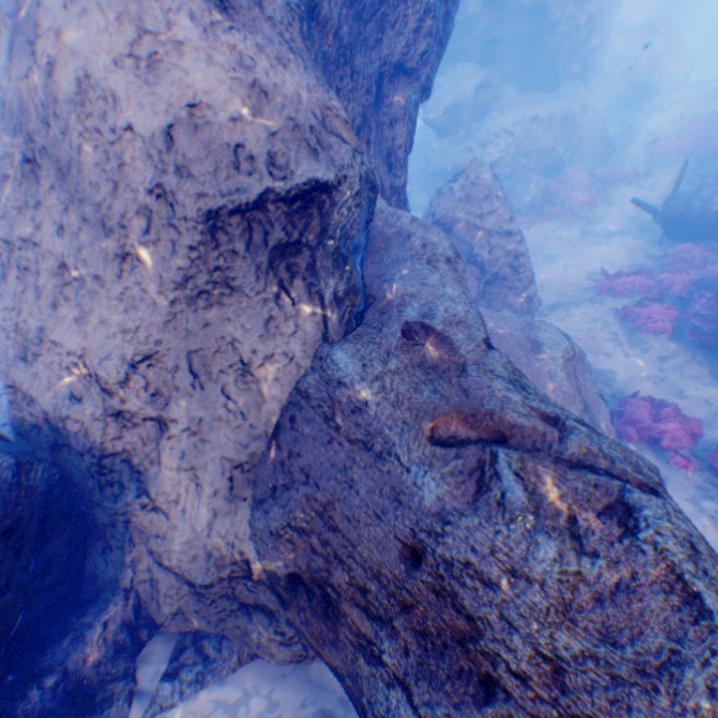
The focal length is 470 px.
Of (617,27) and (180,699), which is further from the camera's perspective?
(617,27)

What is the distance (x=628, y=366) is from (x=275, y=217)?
9.13 m

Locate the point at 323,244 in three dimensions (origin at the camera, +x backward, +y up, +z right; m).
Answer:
(-4.68, 1.15, -0.33)

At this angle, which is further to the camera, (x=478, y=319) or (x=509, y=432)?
(x=478, y=319)

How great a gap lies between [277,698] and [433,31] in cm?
948

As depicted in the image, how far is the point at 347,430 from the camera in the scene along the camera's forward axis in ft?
13.3

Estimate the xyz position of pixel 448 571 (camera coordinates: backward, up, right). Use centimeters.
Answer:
(-320, -144, 62)

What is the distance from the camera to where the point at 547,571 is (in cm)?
296

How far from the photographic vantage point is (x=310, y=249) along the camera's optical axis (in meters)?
4.67

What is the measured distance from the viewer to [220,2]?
4596 mm

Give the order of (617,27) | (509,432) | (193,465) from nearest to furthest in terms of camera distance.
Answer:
(509,432) → (193,465) → (617,27)

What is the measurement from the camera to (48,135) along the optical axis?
178 inches

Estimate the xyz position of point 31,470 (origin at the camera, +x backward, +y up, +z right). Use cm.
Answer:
(-443, -98, -289)

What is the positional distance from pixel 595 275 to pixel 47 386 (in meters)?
13.6

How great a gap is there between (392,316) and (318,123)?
2080 mm

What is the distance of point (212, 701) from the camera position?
14.9 ft

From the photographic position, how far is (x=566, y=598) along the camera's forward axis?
9.46 ft

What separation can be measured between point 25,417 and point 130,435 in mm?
1227

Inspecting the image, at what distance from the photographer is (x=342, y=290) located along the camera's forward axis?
479cm

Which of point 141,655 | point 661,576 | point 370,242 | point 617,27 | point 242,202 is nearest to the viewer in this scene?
point 661,576

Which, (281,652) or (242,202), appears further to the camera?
(281,652)

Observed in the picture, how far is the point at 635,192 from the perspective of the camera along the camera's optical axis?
57.8 ft

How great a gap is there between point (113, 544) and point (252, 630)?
173 centimetres
